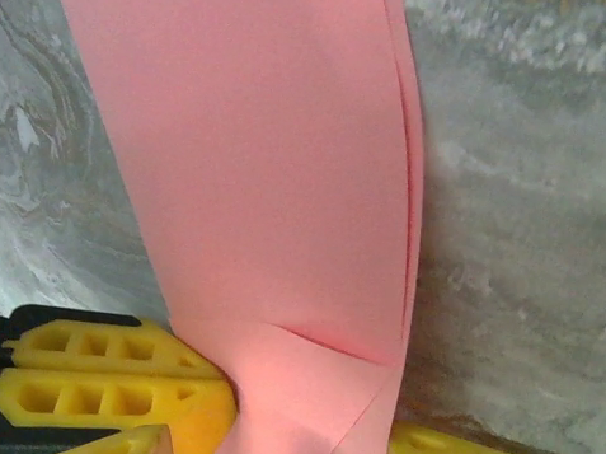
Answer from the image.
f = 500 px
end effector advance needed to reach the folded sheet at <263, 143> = 3.8cm.
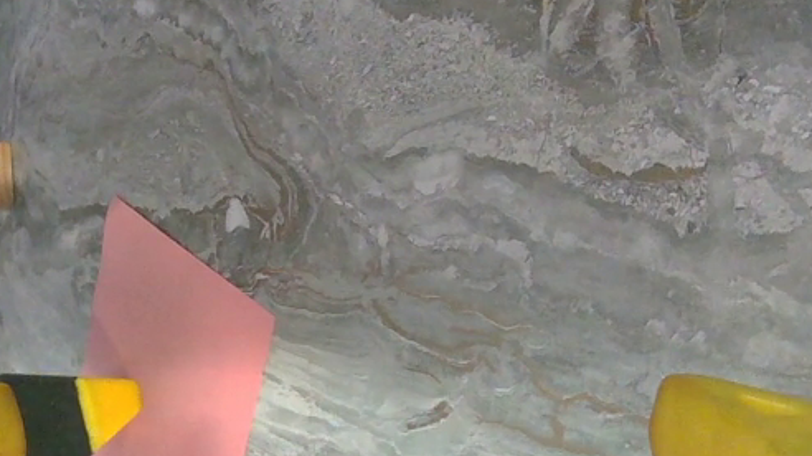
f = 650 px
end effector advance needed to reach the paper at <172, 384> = 22.1cm.
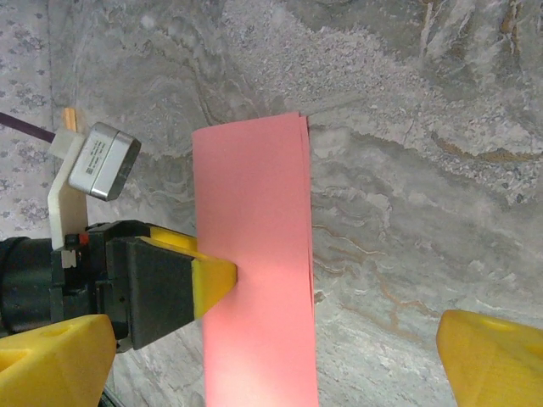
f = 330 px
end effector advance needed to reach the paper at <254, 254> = 11.2cm.
